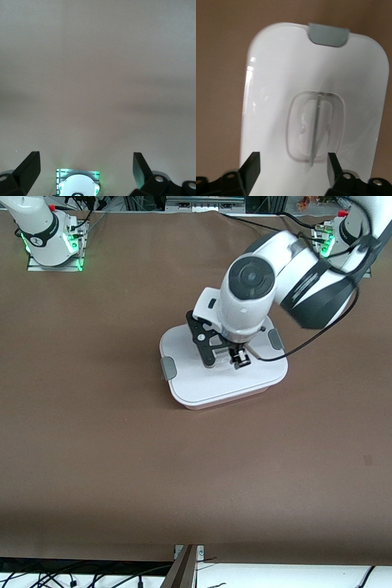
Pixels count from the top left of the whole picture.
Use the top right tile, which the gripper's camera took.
The separation between the fingertips and the lid at pixel (x=278, y=74) measures 15.7 cm.
